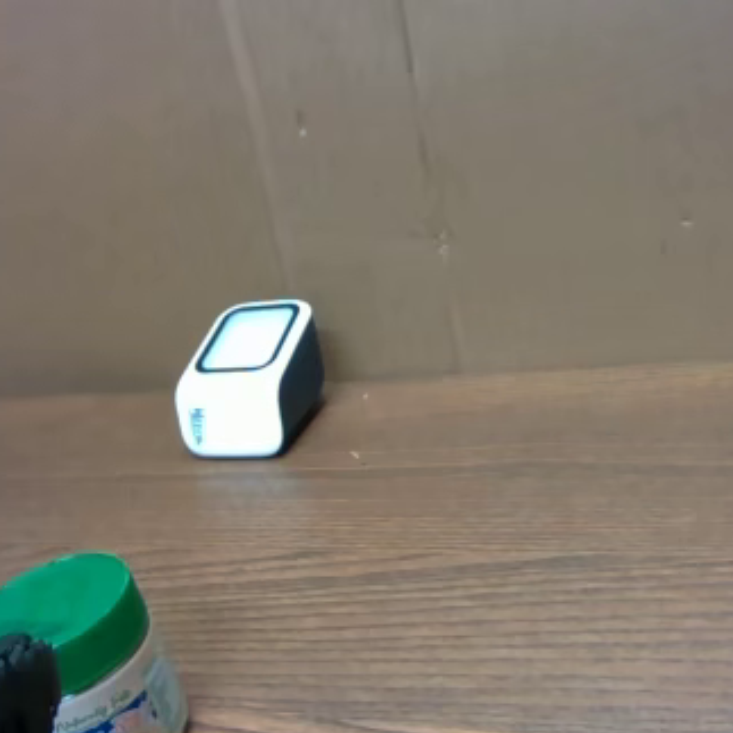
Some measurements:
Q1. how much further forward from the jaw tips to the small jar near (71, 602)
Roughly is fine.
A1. 0.16 m forward.

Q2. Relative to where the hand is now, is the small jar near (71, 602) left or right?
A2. Left, as far as I can tell.

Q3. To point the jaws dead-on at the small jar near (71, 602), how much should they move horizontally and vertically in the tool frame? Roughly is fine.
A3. It's 0.15 m left and 0.12 m down in the gripper's frame.

